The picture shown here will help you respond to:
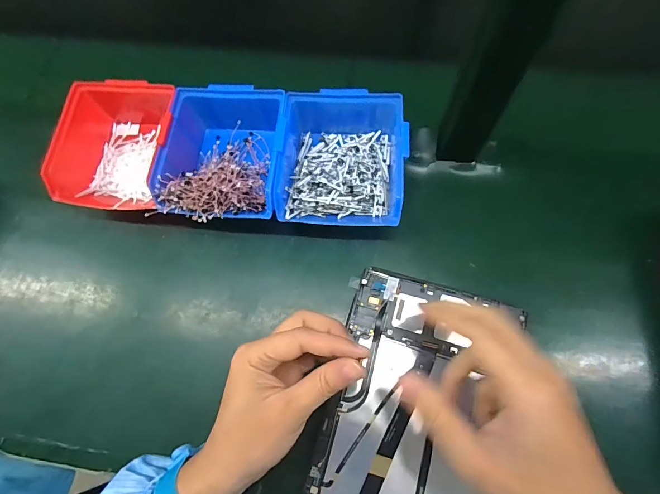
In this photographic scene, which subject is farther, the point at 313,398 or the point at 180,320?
the point at 180,320

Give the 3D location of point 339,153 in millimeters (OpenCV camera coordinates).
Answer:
(11, -107, 403)

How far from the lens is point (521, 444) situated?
19.3cm

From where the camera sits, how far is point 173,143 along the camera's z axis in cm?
37.0

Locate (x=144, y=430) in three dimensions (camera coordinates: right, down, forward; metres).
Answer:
(-0.175, 0.174, 0.331)

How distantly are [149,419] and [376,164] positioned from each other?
0.345 meters

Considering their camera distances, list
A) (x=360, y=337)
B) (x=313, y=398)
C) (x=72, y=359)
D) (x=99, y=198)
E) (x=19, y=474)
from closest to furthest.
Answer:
(x=313, y=398), (x=360, y=337), (x=72, y=359), (x=99, y=198), (x=19, y=474)

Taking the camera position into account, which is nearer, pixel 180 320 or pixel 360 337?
pixel 360 337

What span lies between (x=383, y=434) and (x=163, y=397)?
0.211 m

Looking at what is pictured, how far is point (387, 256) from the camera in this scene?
14.61 inches

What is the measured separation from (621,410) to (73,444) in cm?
50.3

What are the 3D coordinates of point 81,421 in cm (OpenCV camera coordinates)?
(-23.7, 16.6, 33.4)

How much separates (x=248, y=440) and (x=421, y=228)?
0.258 m

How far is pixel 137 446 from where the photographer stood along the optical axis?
1.072ft

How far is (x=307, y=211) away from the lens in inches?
14.38

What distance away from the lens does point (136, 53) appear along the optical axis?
571mm

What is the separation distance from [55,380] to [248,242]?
232 mm

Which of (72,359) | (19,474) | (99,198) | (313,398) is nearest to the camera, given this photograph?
(313,398)

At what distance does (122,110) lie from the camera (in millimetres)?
434

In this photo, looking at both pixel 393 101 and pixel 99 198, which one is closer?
pixel 393 101

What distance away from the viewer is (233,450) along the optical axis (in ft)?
0.752

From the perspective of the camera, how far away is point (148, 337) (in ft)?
1.177

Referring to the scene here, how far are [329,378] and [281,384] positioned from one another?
36 millimetres
